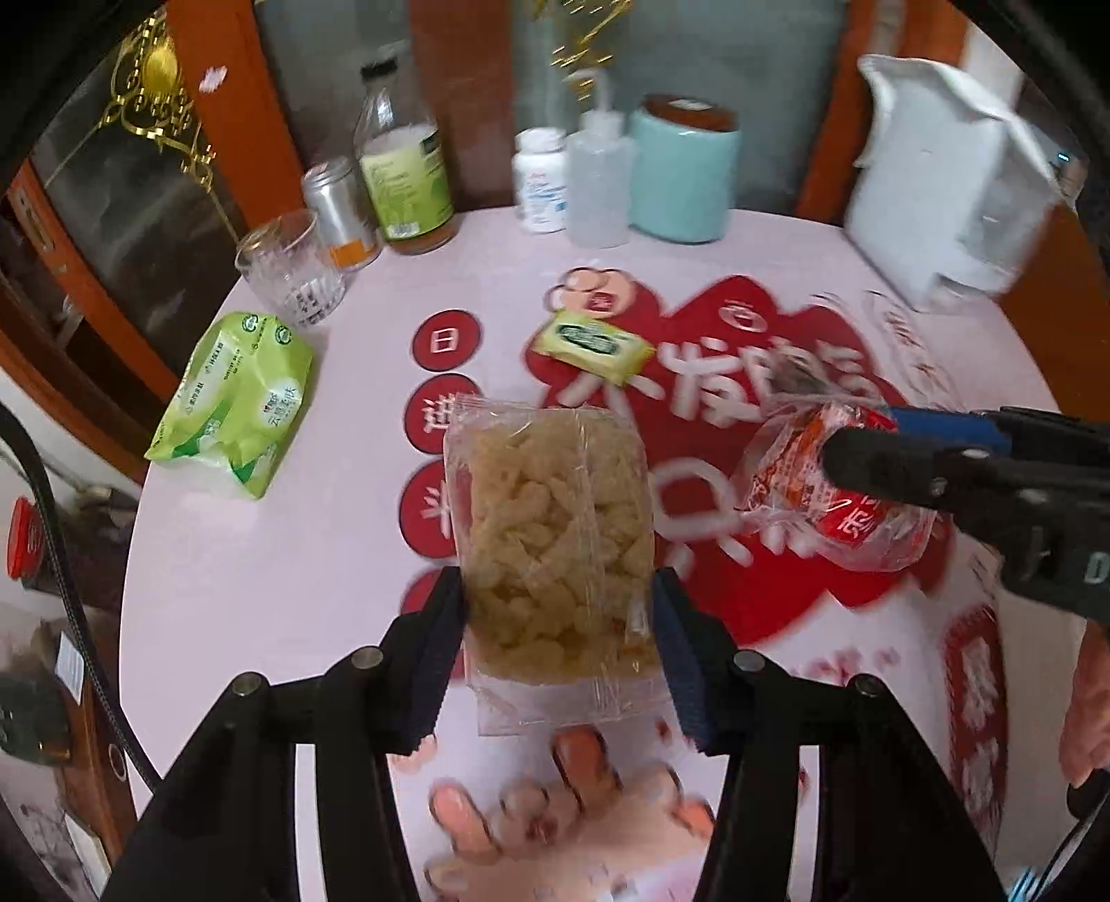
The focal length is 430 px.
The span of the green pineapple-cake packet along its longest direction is 7 centimeters.
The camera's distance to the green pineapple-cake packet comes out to 27 centimeters.
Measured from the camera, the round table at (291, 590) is 22 centimeters away.
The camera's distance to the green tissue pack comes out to 24 centimeters.
